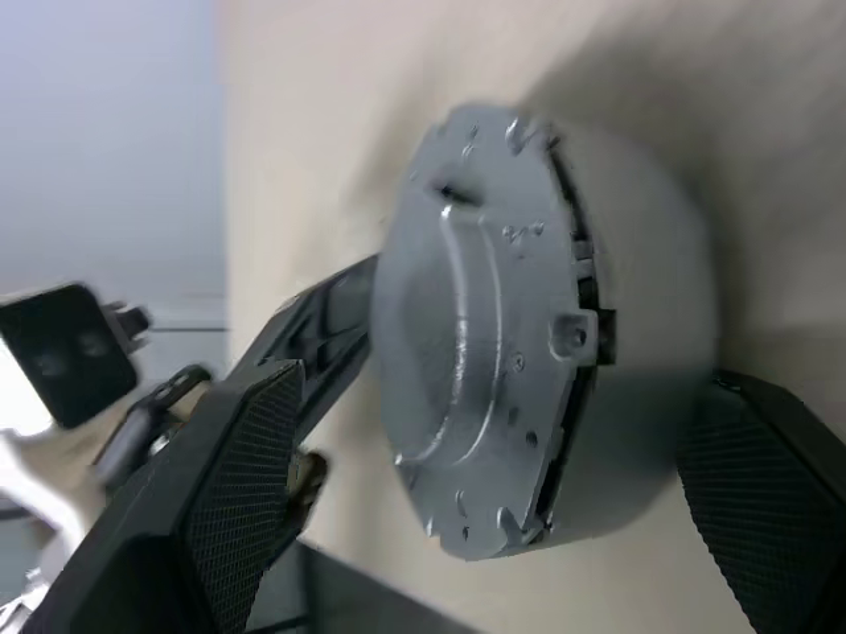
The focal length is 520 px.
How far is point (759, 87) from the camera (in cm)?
8.7
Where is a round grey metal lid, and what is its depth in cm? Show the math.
Pixel: (483, 330)
Edge pixels: (484, 106), (484, 558)
Size in pixels = 558 − 106 = 452 px
True size ≈ 7.9 cm
Distance = focal length × true size ÷ size in pixels = 520 × 7.9 ÷ 452 = 9.1 cm
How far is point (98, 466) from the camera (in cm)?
15.4
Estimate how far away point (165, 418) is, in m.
0.16
